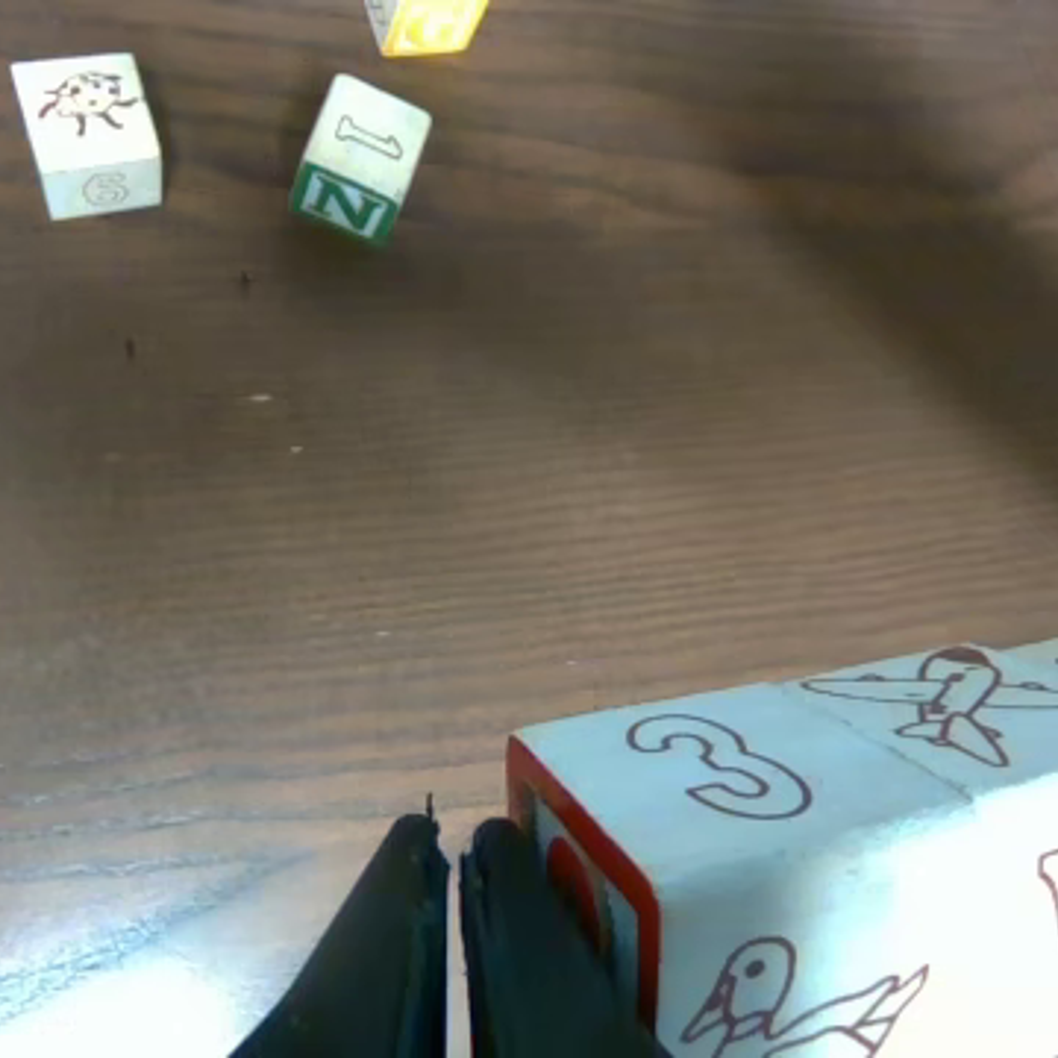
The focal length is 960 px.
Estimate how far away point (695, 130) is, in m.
0.336
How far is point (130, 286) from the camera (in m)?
0.268
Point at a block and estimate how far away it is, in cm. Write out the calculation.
Location: (83, 92)
Edges: (34, 148), (147, 117)
Apparent size = sqrt((147 - 34)**2 + (148 - 117)**2) = 117 px
Physical size ~ 2.9 cm
Distance = focal length * physical size / apparent size = 960 * 2.9 / 117 = 23.8 cm
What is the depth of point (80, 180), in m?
0.247
